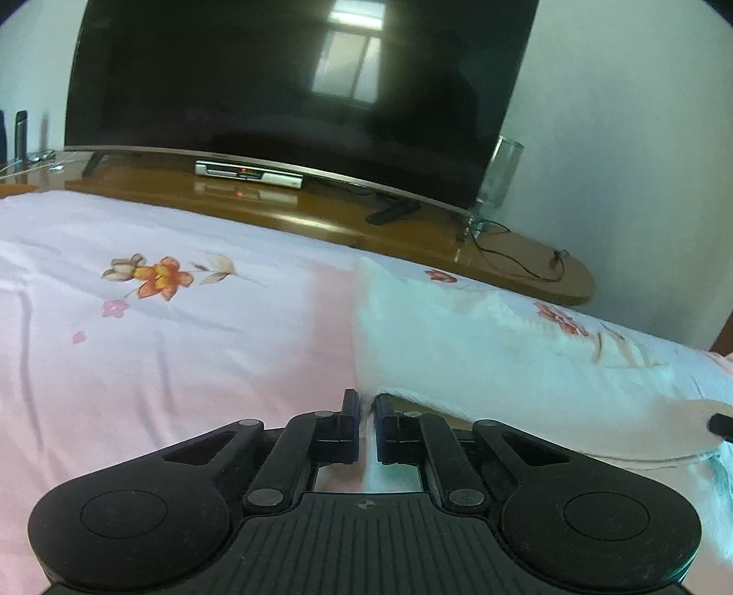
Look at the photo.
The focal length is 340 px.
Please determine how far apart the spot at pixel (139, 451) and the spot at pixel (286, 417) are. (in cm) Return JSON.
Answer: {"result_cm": 7}
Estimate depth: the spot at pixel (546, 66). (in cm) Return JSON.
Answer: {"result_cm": 72}
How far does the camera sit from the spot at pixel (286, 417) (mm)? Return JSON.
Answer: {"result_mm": 153}
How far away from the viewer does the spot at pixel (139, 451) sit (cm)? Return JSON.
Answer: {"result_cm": 11}
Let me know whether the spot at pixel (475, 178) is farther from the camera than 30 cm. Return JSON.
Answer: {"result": true}
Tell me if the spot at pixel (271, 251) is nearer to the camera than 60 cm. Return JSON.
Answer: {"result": true}
